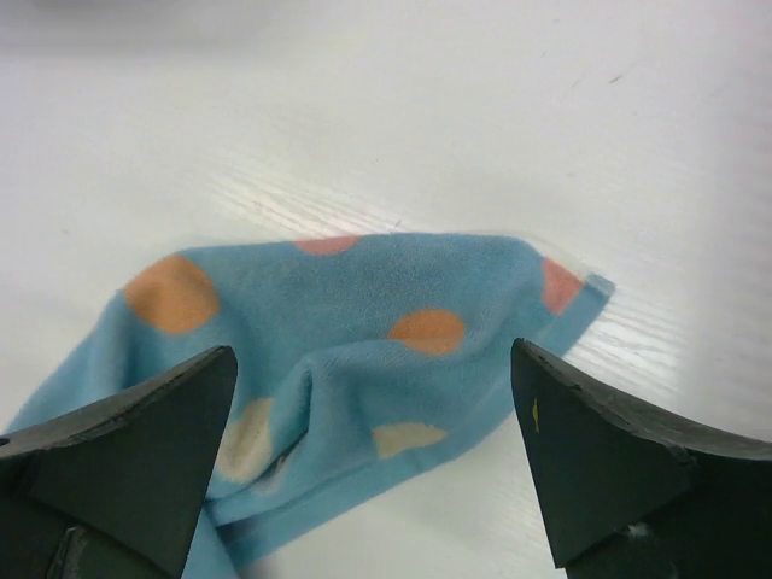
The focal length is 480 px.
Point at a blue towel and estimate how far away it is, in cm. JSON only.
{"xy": [370, 343], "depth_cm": 22.9}
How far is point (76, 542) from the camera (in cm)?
7.4
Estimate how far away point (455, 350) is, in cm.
22.4
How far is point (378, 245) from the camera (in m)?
0.232
